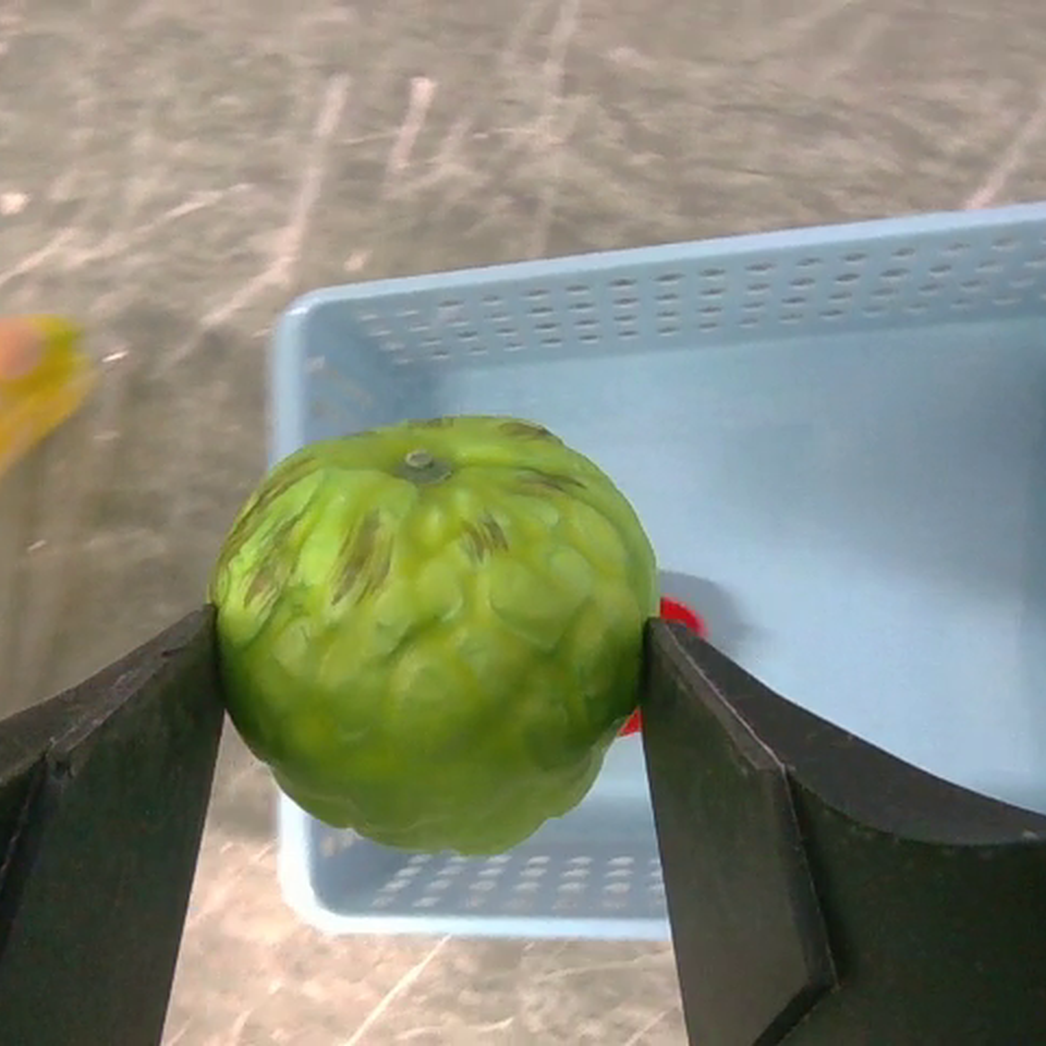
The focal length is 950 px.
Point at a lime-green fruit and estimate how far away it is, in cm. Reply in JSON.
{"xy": [436, 587], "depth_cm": 12.5}
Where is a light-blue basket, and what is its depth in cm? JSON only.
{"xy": [885, 404], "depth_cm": 36.0}
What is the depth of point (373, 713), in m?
0.124
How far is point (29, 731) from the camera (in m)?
0.096
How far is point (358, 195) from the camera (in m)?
0.417
